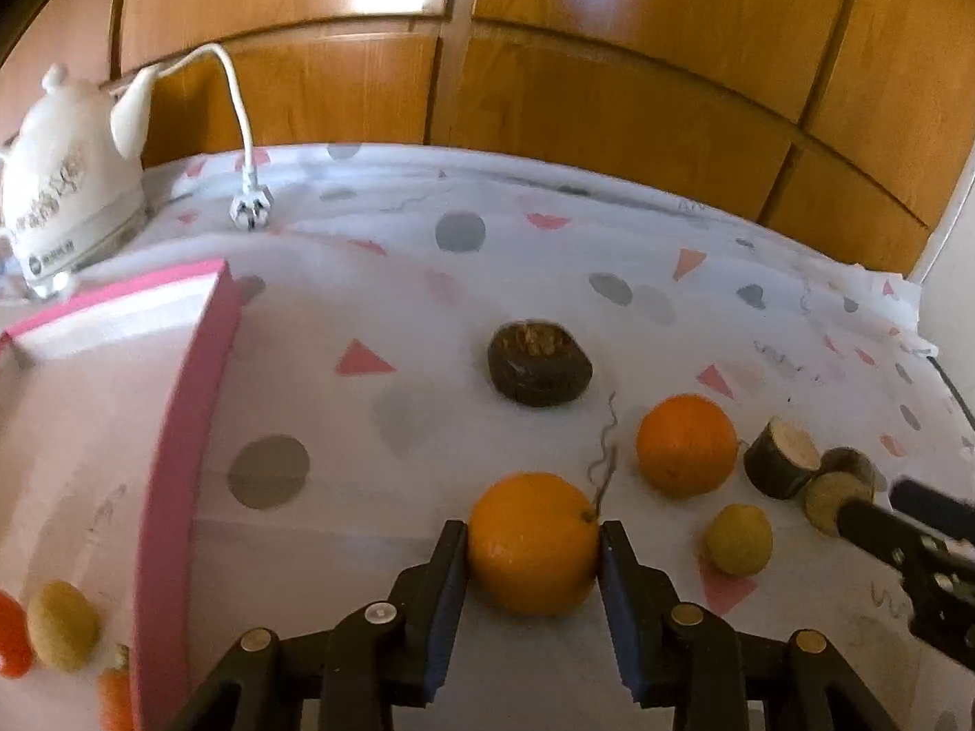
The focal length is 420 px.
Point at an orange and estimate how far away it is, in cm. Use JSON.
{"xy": [535, 543], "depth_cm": 10.2}
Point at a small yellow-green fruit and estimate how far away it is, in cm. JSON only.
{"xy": [739, 539], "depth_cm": 12.8}
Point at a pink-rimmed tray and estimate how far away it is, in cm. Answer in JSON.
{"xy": [190, 424], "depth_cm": 10.8}
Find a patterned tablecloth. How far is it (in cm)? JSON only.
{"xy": [411, 328], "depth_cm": 18.8}
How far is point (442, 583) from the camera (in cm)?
8.8
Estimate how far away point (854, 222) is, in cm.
41.3
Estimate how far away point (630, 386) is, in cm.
19.9
